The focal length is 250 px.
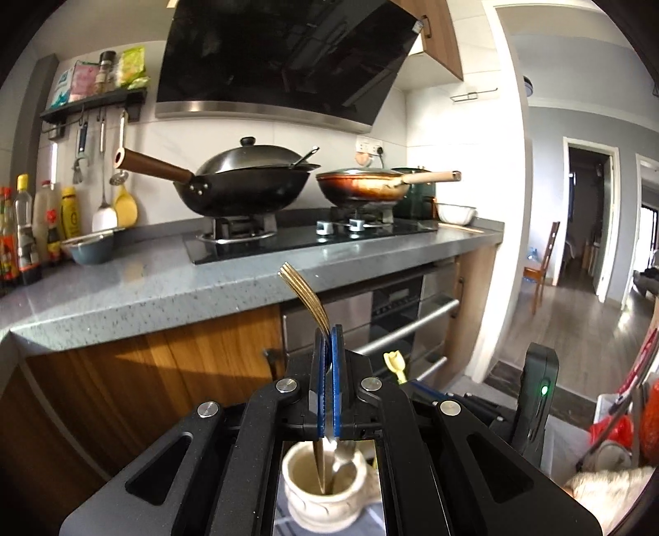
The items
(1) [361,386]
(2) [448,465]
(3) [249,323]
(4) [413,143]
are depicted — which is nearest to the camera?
(2) [448,465]

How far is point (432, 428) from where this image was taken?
0.207 ft

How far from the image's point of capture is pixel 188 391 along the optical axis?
32.7cm

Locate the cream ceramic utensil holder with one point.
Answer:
(325, 501)

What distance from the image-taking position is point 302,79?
687 millimetres

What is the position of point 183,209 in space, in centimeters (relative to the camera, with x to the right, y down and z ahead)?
(-48.8, -21.1, 72.8)

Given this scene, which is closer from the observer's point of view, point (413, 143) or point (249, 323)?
point (249, 323)

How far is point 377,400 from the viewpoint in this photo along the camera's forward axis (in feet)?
0.23

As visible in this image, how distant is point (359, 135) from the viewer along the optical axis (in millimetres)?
1060

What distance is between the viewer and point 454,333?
34.21 inches

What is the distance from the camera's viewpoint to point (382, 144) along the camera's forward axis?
1154 mm

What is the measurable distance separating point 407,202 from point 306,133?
552 millimetres

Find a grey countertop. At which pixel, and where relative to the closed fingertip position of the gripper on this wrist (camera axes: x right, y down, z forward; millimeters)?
(165, 289), offset (-211, -14, 146)

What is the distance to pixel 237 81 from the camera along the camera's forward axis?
0.60m

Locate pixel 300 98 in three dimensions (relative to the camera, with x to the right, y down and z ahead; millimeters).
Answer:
(-105, -625, 754)

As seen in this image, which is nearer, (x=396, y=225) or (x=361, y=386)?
(x=361, y=386)

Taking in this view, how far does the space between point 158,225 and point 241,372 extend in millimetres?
604

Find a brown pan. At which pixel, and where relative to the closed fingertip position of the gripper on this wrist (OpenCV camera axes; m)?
(363,188), offset (0.095, -0.275, 0.562)

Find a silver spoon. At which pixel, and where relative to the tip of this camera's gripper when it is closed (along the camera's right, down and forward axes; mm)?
(344,462), offset (16, 165, 83)

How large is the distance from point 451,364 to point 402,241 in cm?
71.3

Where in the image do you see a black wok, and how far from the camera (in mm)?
[247, 186], 468 mm

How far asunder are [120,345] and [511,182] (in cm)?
132.1

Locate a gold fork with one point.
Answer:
(303, 295)
